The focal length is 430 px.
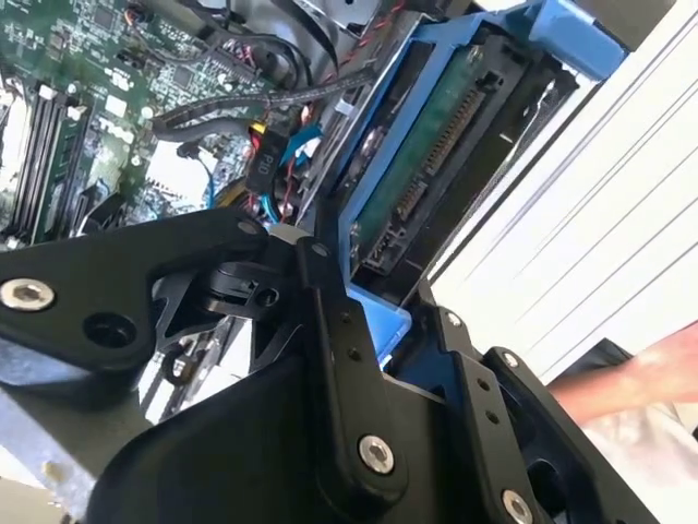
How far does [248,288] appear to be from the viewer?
0.340ft

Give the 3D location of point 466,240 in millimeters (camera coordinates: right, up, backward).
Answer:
(109, 18, -395)

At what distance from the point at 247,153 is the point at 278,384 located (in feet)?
0.94

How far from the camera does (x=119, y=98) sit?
12.54 inches

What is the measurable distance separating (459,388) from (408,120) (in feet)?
0.28

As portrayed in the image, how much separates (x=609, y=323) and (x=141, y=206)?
0.46 metres

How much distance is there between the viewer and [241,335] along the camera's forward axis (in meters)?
0.25

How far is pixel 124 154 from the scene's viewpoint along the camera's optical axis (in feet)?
1.11

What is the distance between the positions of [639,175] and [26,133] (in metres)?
0.49

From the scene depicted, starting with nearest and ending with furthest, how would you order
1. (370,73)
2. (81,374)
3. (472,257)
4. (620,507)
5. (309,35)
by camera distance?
(81,374) < (620,507) < (370,73) < (309,35) < (472,257)

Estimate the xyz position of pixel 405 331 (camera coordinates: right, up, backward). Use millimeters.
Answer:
(16, -20, -120)

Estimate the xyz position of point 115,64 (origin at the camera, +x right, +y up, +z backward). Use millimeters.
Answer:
(-167, 140, -307)

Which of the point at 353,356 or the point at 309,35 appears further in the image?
the point at 309,35

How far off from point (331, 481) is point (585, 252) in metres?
0.40

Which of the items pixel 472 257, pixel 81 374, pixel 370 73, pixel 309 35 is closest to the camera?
pixel 81 374

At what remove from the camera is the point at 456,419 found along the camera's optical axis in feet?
0.29

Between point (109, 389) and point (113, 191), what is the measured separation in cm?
34.0

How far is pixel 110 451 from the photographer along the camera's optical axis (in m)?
0.06

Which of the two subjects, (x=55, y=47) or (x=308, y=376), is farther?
(x=55, y=47)

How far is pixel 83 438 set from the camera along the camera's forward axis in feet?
0.20

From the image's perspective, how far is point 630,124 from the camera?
334mm

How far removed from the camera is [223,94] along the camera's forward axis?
1.034 ft

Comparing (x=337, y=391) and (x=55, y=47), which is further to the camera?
(x=55, y=47)
